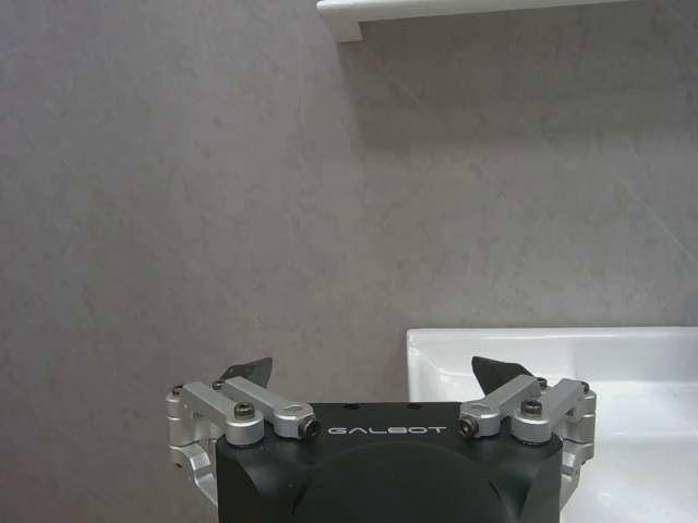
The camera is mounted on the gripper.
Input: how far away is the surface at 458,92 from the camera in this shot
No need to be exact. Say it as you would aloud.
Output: Twenty inches.
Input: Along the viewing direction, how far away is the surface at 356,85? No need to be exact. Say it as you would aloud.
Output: Twenty inches.
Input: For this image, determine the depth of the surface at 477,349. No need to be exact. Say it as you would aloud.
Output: Twenty-one inches.
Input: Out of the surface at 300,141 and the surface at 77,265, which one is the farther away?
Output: The surface at 77,265.
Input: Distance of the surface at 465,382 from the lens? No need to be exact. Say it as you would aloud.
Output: Twenty-one inches.
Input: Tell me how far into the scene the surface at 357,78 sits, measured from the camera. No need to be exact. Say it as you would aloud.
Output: Twenty inches.
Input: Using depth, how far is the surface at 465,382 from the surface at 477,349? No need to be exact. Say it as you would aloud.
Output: Two inches.
